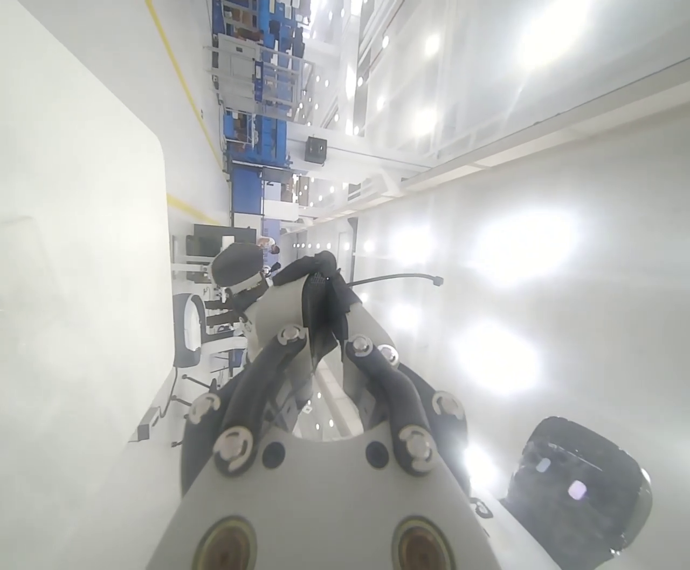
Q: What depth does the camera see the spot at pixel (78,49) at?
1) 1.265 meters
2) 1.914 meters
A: 1)
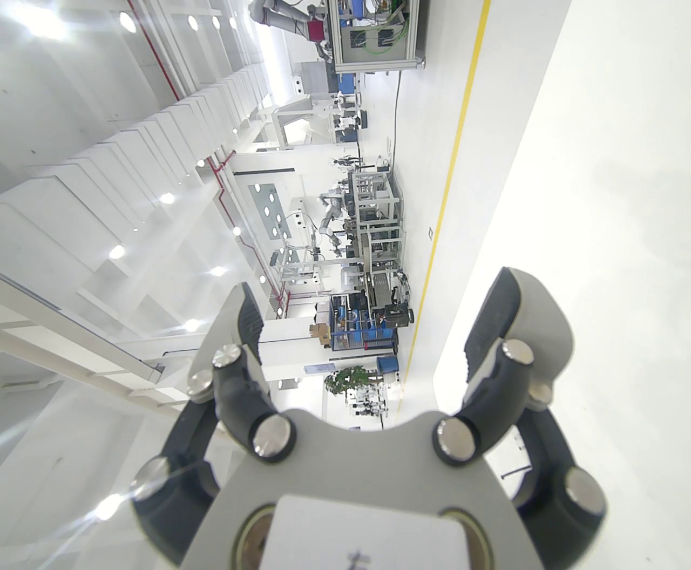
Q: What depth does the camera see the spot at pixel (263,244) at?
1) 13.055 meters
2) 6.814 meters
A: 2)
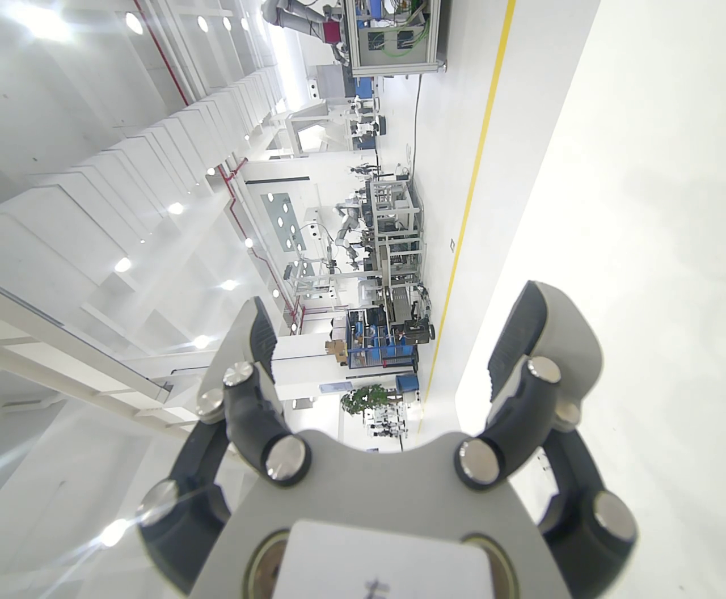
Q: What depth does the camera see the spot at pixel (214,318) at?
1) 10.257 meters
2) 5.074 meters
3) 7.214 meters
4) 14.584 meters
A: 2)
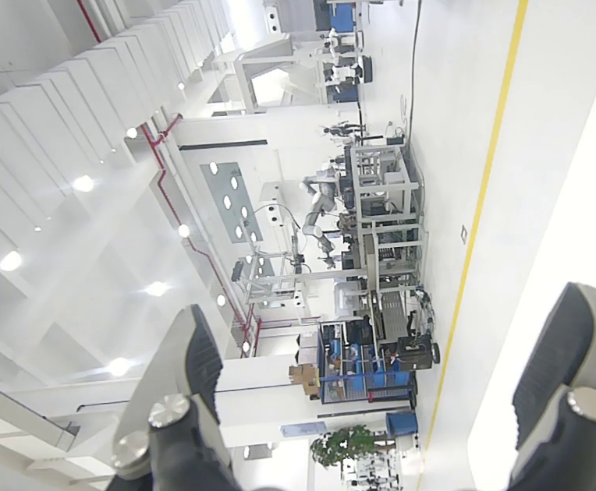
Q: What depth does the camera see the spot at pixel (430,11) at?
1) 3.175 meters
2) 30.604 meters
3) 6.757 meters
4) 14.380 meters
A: 1)
